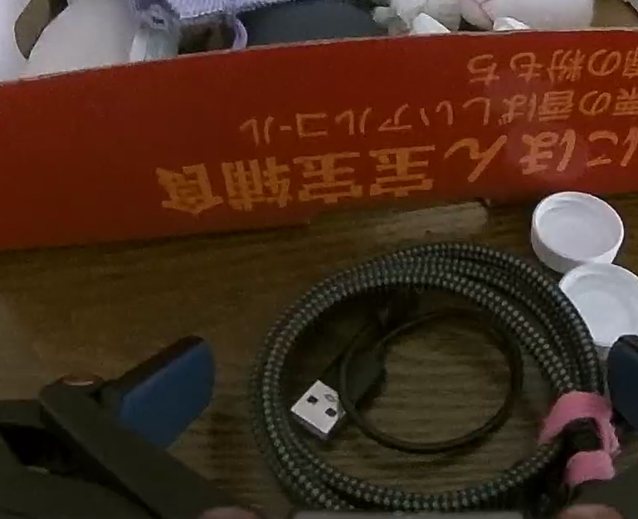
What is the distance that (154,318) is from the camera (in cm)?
19.4

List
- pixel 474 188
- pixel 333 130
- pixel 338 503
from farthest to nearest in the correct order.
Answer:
pixel 474 188, pixel 333 130, pixel 338 503

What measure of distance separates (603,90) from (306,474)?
0.441 feet

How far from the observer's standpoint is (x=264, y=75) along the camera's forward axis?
157 mm

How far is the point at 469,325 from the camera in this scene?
175 mm

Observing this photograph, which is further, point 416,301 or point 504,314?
point 416,301

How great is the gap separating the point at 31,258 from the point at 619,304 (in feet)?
0.662

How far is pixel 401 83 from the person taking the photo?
0.528ft

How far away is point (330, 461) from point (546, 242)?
0.305 feet

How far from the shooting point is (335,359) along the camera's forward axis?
0.172 metres

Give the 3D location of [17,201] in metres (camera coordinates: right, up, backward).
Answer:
(-0.103, 0.017, -0.192)

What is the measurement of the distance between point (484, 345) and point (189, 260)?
0.100 m

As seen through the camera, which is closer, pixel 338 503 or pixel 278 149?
pixel 338 503

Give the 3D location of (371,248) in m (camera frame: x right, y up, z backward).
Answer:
(0.017, 0.004, -0.202)

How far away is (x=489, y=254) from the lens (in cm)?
16.5

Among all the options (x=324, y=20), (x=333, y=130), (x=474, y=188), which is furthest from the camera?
(x=324, y=20)

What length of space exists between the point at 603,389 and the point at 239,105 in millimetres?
120

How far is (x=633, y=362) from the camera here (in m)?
0.119

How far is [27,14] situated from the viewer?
0.244m

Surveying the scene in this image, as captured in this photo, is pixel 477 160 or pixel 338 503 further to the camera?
pixel 477 160

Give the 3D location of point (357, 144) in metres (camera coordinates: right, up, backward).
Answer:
(0.011, 0.033, -0.179)

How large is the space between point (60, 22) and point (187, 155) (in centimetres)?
10.2

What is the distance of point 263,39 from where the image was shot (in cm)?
20.9
